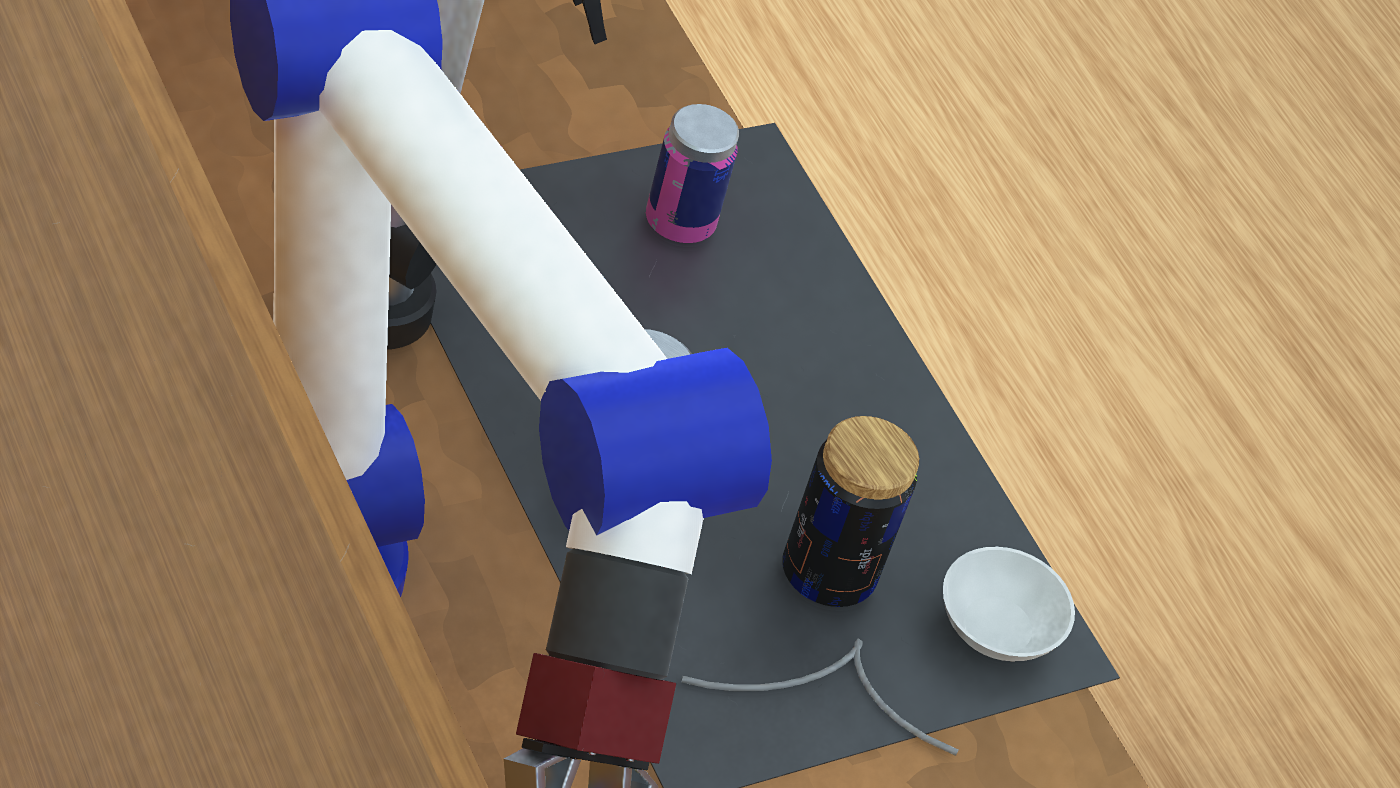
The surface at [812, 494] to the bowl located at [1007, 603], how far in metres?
0.20 m
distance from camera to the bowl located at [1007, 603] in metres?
2.19 m
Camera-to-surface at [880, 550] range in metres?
2.11 m
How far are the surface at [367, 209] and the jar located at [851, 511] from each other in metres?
0.44 m
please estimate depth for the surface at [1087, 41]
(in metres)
4.08 m
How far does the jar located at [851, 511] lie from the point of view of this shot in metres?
2.07 m
